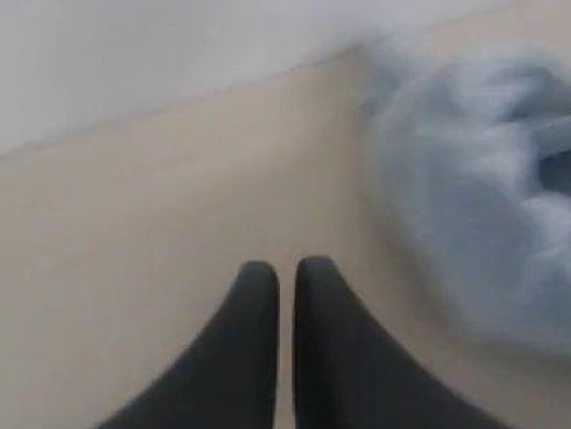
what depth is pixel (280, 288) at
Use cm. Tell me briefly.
The z-distance from the camera to pixel (280, 288) is 10.4 cm.

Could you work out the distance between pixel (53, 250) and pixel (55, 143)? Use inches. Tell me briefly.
From pixel (53, 250) to pixel (55, 143) it is 3.8 in.

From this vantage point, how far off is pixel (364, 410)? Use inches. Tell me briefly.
The depth of pixel (364, 410) is 2.8 in.

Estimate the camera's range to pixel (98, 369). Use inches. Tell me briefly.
The range from the camera to pixel (98, 369) is 14.7 in.

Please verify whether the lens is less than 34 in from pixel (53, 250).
Yep.

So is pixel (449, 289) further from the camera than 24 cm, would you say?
Yep.

